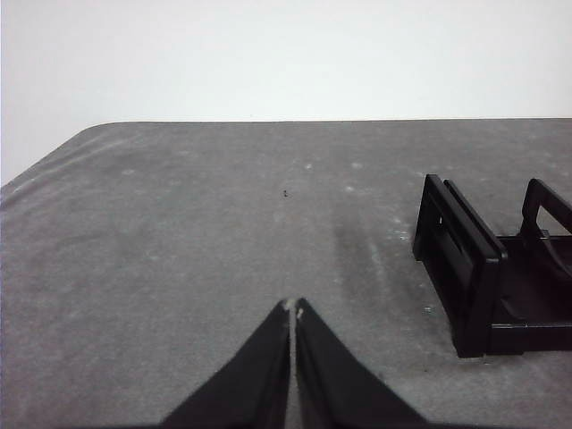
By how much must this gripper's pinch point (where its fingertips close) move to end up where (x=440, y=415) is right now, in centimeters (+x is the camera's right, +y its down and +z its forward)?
(8.3, 8.4, 10.9)

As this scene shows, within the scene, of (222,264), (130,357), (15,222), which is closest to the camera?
(130,357)

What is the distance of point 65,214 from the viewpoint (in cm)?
44.1

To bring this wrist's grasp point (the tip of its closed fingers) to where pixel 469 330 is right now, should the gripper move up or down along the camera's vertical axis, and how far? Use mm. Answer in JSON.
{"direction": "down", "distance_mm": 44}

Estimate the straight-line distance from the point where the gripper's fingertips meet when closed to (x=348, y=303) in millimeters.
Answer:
198

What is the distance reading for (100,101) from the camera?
692 mm

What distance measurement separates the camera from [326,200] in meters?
0.460

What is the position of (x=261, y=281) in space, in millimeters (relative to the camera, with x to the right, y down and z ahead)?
(-26, 55, 338)

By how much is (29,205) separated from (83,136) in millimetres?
244

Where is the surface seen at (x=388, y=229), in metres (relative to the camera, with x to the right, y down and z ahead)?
(0.096, 0.014, 0.407)

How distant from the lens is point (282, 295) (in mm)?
322

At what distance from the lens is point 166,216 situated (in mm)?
434

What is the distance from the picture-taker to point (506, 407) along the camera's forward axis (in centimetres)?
23.5

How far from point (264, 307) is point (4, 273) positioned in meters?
0.235

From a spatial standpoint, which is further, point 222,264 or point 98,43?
point 98,43

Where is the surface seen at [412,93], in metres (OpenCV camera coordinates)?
(0.202, -0.205, 0.687)

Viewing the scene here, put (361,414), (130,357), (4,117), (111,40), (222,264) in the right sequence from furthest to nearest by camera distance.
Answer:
(4,117) → (111,40) → (222,264) → (130,357) → (361,414)

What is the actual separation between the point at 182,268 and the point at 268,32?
444 mm

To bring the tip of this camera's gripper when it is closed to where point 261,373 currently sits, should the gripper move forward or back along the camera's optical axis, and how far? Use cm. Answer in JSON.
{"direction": "back", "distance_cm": 4.1}

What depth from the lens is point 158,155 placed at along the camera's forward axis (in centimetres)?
58.6

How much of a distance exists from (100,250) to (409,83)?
54.2 centimetres

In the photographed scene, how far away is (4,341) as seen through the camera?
28.4 centimetres

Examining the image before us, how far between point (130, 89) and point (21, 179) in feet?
0.791

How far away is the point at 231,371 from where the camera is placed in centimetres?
8.3

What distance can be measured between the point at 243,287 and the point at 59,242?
19.7 cm

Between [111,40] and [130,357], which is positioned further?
[111,40]

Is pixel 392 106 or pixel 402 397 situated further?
pixel 392 106
